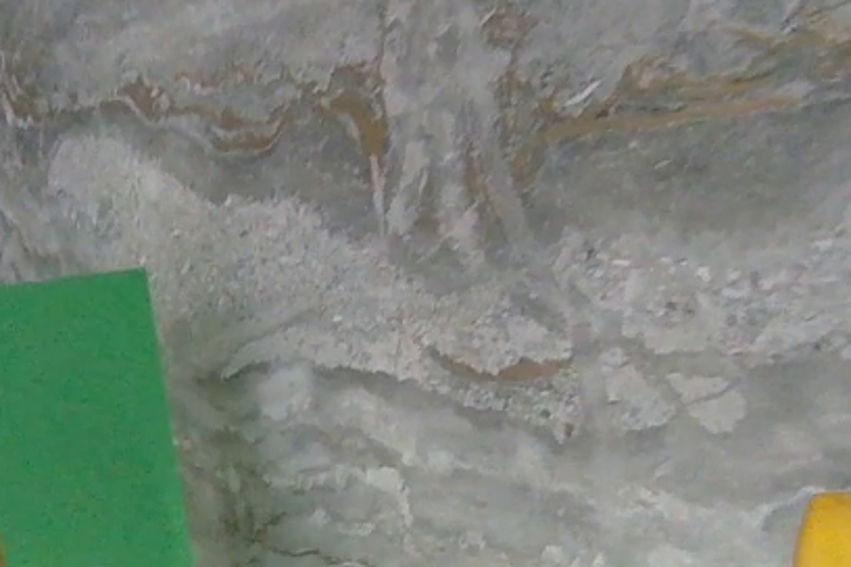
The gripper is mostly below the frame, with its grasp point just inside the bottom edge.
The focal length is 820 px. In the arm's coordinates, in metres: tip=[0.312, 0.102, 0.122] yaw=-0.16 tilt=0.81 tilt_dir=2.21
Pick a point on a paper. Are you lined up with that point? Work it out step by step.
Paper: pixel (15, 399)
Spot straight below the gripper: (690, 423)
Gap right in the picture ≈ -0.150 m
Gap up in the picture ≈ 0.004 m
Picture right, in the arm's axes = (cos(yaw), sin(yaw)) = (cos(-0.16), sin(-0.16)) = (0.987, -0.159)
Picture up, in the arm's axes = (-sin(yaw), cos(yaw)) = (0.159, 0.987)
Move = gap right × picture right + gap up × picture up = -0.150 × (0.987, -0.159) + 0.004 × (0.159, 0.987) = (-0.147, 0.028) m
Target = tip + move = (0.312, 0.102) + (-0.147, 0.028) = (0.165, 0.130) m
Distance to move = √((-0.147)² + 0.028²) = 0.150 m
Lined up (within 0.02 m)? 0.150 ≥ 0.02, so no
